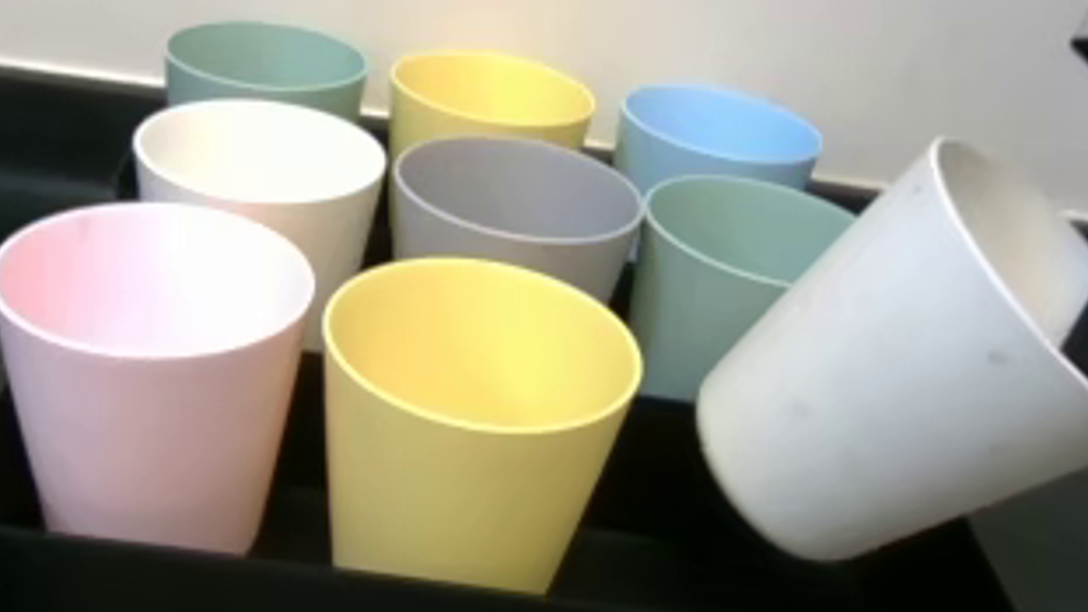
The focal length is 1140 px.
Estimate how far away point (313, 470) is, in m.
0.353
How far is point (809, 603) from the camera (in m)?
0.348
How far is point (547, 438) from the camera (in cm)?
25.6
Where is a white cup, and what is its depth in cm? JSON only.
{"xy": [904, 361], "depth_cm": 24.4}
